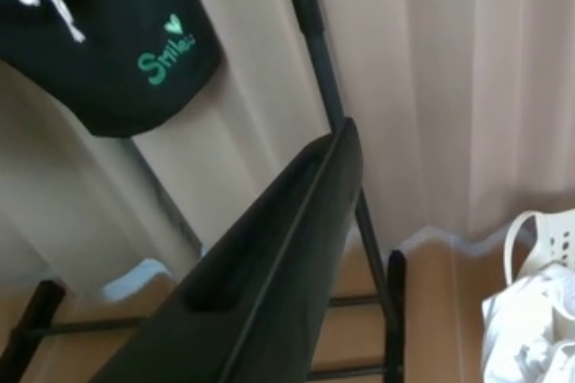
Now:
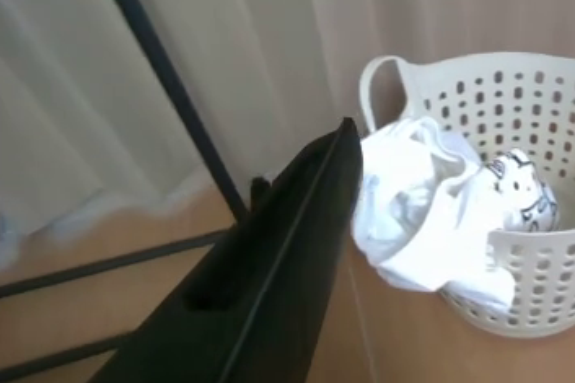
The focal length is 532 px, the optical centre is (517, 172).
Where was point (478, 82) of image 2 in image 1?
out of view
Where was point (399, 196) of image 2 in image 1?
[522, 349]
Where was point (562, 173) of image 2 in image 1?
out of view
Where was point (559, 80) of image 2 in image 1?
out of view
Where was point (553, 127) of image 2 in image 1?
out of view
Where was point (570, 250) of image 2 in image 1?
out of view
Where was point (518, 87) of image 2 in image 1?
out of view
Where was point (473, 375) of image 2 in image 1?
out of view
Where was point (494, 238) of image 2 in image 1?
out of view
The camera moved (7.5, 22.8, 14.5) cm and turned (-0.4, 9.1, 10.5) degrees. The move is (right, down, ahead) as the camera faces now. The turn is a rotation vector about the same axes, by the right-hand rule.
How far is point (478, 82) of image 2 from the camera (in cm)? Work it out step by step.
Same point in image 1: out of view, so can't triangulate
Depth ≈ 88.7 cm
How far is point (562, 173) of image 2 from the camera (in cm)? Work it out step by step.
Same point in image 1: out of view, so can't triangulate
Depth ≈ 101.6 cm
